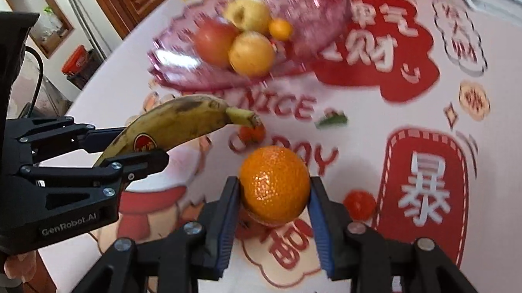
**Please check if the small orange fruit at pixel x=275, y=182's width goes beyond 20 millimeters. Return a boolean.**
True

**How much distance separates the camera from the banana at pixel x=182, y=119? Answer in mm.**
About 163 millimeters.

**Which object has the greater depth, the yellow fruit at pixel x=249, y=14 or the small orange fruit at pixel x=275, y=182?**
The yellow fruit.

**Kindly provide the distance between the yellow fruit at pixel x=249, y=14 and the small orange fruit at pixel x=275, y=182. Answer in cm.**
About 27.4 centimeters.

